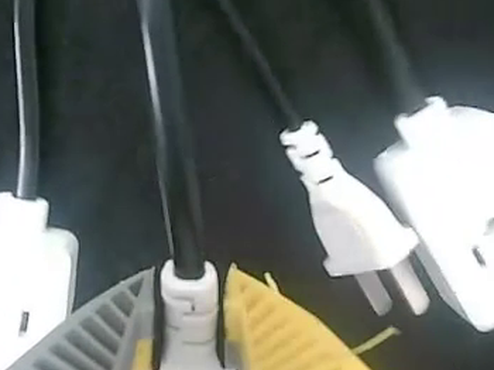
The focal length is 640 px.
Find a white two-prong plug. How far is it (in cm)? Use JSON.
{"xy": [366, 242], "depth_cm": 13.7}
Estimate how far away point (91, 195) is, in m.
0.14
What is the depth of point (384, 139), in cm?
14.5
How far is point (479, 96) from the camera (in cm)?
14.3
